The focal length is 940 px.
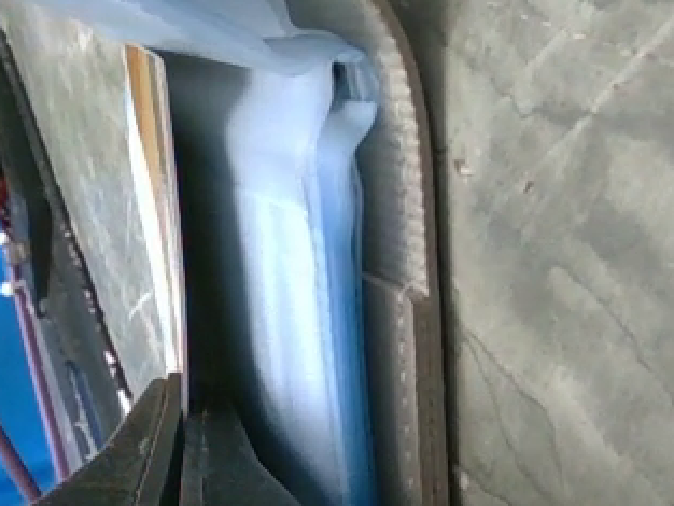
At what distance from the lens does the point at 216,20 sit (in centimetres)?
9.0

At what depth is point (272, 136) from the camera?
105 mm

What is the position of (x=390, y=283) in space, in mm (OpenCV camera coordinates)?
(5, 3, 97)

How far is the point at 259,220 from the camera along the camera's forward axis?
0.113 m

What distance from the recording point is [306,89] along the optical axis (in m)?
0.096

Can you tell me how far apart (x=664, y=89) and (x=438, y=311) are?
36 mm

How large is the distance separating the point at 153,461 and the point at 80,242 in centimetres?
22.9

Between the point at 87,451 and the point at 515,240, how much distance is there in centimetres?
34.9

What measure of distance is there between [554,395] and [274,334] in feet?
0.140

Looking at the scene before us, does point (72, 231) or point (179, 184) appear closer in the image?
point (179, 184)

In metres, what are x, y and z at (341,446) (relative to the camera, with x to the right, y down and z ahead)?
(0.000, 0.022, 0.105)

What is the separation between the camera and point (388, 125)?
9.2 centimetres

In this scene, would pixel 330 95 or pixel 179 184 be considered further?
pixel 179 184

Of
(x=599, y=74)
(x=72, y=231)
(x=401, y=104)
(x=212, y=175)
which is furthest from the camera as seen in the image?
(x=72, y=231)

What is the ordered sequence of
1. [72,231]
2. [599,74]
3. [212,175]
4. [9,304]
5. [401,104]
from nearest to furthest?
[599,74] → [401,104] → [212,175] → [72,231] → [9,304]

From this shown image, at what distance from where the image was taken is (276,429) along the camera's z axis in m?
0.119

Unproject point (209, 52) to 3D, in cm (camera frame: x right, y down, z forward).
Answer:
(-1.3, -2.0, 9.6)

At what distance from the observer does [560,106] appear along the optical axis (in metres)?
0.073

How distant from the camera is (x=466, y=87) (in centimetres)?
8.4

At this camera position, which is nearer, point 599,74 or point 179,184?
point 599,74

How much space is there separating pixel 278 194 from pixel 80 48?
163 millimetres

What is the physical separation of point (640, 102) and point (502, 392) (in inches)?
1.28

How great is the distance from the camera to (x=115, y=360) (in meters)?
0.292
